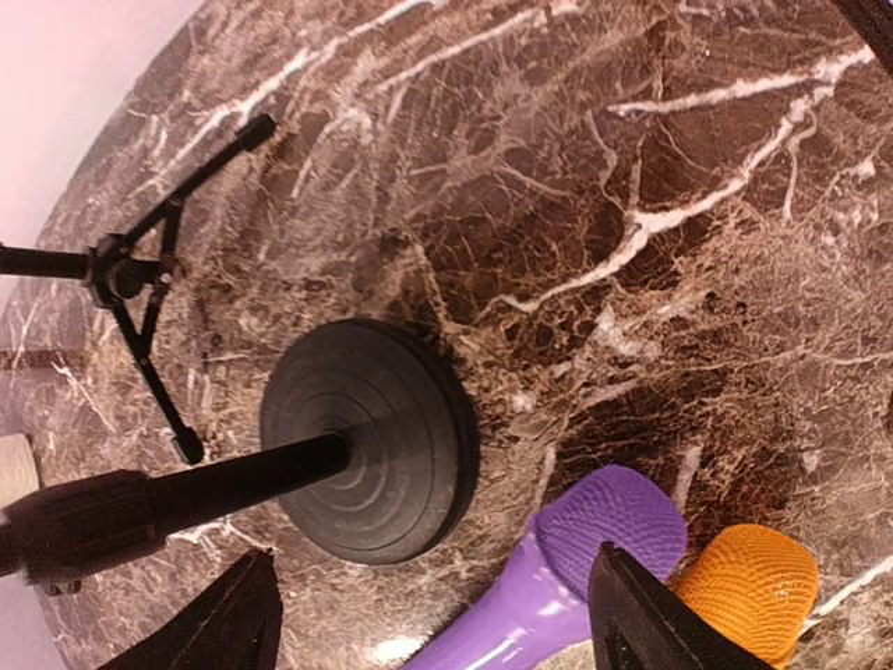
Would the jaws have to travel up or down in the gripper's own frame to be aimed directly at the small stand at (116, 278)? You'd move up.
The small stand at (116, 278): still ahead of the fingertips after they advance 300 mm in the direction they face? no
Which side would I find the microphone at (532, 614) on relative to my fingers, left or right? Right, that's it.
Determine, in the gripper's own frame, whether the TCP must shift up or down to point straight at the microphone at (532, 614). The gripper should go down.
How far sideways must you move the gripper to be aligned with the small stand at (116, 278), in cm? 16.7 cm left.
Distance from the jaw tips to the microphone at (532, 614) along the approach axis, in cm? Looks like 1.8 cm.
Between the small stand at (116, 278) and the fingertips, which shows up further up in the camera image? The small stand at (116, 278) is further up in the camera image.
